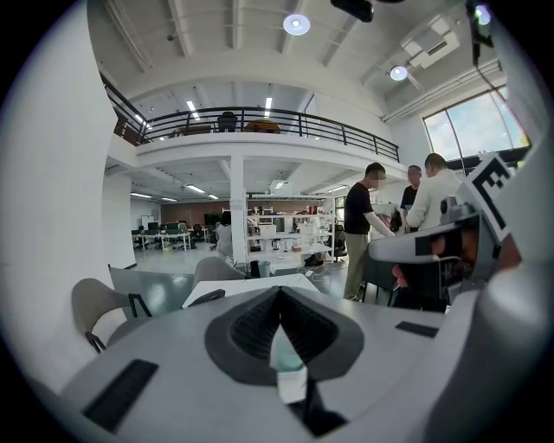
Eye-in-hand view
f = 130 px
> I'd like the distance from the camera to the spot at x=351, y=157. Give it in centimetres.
Approximately 276.0 cm.
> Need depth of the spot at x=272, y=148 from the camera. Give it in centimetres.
Approximately 244.2 cm.
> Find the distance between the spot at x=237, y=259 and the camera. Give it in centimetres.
Approximately 241.1 cm.
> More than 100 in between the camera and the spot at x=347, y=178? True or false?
True.
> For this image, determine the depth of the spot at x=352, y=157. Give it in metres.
Approximately 2.767 m.
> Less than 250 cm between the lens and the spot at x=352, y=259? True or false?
True.
